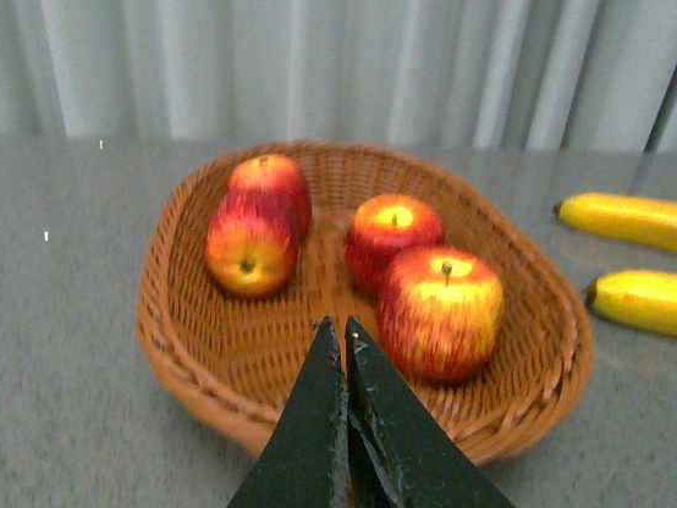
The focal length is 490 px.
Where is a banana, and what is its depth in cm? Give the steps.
Position in the image: (640, 220)
Endpoints: (613, 237), (621, 194)
Size in the image = √((621 − 613)² + (237 − 194)²) = 44 px
Actual size ≈ 4.2 cm
Depth = focal length × actual size / size in the image = 490 × 4.2 / 44 = 46.8 cm
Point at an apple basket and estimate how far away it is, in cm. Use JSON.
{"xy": [227, 354], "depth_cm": 29.3}
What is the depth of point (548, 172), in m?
0.602
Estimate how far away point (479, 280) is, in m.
0.255
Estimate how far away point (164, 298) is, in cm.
25.5
